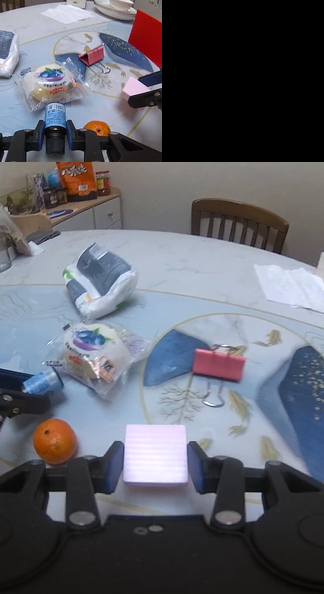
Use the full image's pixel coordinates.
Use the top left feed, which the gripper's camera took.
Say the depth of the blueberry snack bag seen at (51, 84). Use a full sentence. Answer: From the viewpoint of this photo, the blueberry snack bag seen at (51, 84) is 17.8 centimetres away.
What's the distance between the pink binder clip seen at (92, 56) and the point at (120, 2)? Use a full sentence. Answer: Going straight from the pink binder clip seen at (92, 56) to the point at (120, 2) covers 37.1 centimetres.
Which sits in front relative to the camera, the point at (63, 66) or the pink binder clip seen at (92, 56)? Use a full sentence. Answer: The point at (63, 66) and the pink binder clip seen at (92, 56) differ in depth, and the closer of them is the point at (63, 66).
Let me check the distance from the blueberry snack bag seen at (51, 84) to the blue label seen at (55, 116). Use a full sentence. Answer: The distance of the blueberry snack bag seen at (51, 84) from the blue label seen at (55, 116) is about 4.9 centimetres.
